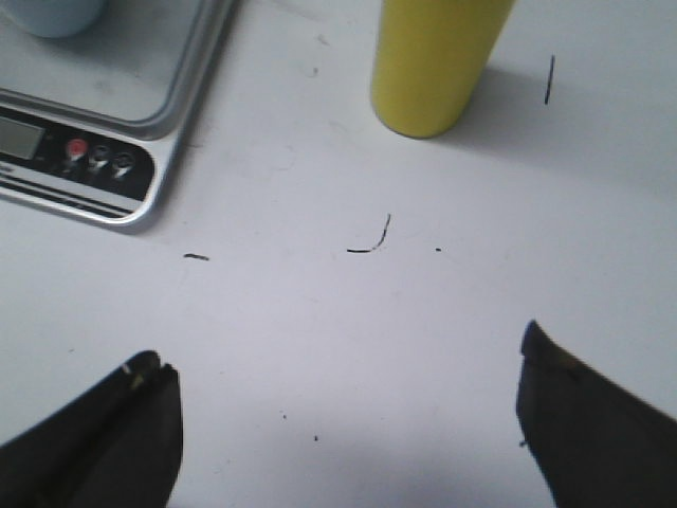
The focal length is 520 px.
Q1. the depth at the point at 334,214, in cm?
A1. 32.8 centimeters

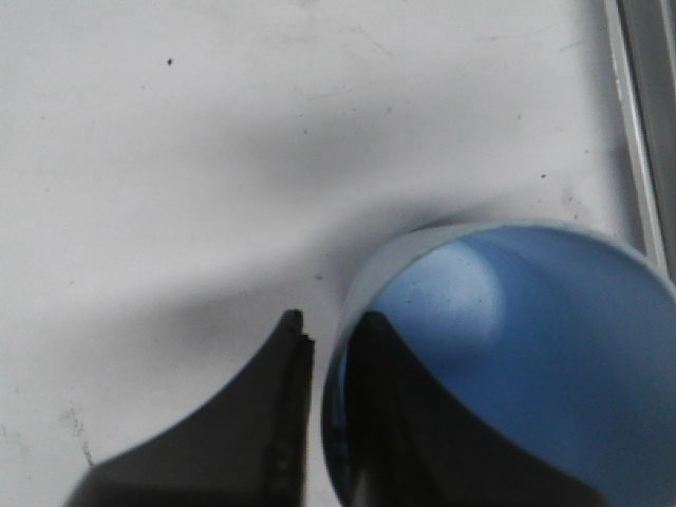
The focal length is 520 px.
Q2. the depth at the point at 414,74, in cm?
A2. 17.4 centimeters

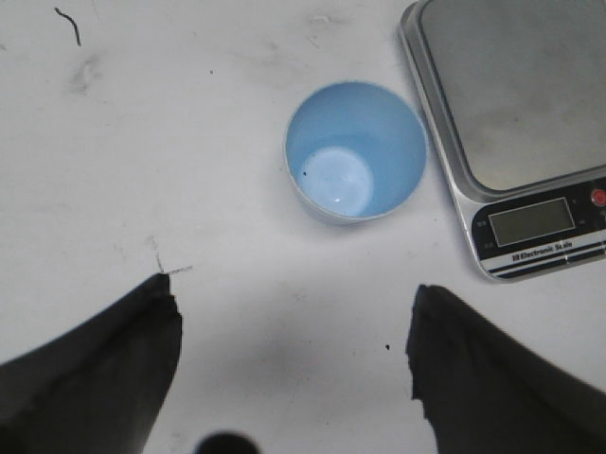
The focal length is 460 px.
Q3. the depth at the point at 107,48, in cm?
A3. 33.2 centimeters

